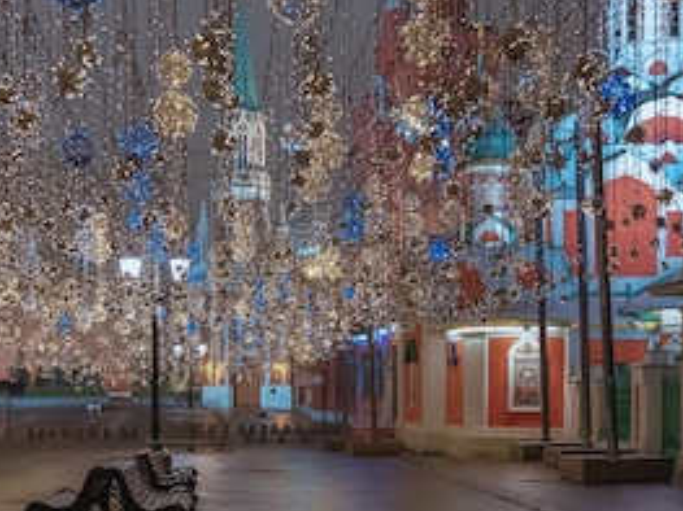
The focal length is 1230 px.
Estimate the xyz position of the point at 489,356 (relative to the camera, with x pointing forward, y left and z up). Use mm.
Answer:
(36577, -4359, -2999)

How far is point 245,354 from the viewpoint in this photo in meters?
61.7

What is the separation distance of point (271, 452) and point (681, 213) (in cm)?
1570

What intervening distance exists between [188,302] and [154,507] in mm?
32896

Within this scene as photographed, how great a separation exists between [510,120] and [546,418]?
60.9ft

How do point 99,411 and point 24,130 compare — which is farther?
point 99,411

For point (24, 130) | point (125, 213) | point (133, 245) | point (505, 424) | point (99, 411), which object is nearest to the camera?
point (24, 130)

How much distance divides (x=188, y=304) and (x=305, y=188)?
2971 centimetres

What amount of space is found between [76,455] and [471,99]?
26.3m

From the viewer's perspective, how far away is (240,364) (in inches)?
2752

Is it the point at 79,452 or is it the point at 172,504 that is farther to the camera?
the point at 79,452

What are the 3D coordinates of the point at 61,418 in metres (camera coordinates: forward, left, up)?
(66.08, 15.19, -8.86)

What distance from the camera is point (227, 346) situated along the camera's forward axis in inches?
2644

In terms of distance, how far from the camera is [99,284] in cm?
4145

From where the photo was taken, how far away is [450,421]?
37801 mm

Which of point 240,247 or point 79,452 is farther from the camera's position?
point 79,452

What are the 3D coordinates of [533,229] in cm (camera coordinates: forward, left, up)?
(3024, -466, 62)

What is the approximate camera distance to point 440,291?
35561 millimetres

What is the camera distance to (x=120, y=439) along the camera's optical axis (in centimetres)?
4516

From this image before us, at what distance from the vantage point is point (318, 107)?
17131mm

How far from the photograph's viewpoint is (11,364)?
204 feet

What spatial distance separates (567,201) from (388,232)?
14483 mm

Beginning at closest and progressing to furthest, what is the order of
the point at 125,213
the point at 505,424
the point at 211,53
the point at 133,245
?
the point at 211,53 < the point at 125,213 < the point at 133,245 < the point at 505,424
